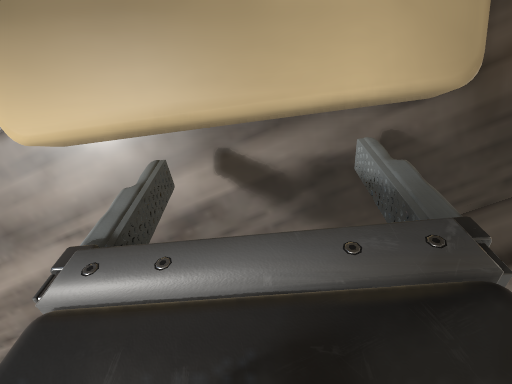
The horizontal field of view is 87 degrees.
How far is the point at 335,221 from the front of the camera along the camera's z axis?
22.1cm

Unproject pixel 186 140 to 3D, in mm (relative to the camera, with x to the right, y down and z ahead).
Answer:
(-52, -39, 204)

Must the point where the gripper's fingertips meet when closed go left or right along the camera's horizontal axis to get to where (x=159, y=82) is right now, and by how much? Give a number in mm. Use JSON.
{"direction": "left", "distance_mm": 58}

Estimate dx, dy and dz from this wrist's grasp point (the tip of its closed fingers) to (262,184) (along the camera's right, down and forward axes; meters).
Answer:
(0.002, 0.011, 0.050)

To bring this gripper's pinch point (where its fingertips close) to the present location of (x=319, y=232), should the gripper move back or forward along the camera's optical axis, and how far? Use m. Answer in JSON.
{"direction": "back", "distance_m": 0.087}

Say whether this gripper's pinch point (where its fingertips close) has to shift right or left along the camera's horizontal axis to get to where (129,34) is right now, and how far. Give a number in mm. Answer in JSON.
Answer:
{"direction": "left", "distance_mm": 72}

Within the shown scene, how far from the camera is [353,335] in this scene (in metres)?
0.051

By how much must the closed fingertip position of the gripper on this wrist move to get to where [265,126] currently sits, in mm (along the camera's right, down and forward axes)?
(4, -31, 36)

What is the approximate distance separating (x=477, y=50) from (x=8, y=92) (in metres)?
0.264

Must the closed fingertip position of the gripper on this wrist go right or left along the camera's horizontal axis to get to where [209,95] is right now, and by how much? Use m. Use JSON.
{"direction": "left", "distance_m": 0.030}

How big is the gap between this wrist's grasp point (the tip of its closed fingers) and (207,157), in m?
0.061

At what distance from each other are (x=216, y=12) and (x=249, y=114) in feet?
0.179

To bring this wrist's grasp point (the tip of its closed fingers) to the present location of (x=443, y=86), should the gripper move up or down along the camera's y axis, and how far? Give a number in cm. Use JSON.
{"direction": "up", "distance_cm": 4.2}

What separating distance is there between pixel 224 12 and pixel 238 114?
52mm

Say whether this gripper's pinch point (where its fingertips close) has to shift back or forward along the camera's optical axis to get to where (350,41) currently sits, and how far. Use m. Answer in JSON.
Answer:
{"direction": "back", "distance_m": 0.018}

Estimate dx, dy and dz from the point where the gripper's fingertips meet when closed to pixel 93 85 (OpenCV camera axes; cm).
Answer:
(-9.7, -4.5, -0.6)

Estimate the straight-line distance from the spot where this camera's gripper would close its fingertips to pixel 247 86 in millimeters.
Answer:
45

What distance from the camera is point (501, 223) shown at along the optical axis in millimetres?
216

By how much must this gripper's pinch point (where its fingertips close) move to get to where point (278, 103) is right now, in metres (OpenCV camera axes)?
(0.010, -0.034, -0.006)

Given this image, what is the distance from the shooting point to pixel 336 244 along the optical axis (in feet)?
0.235
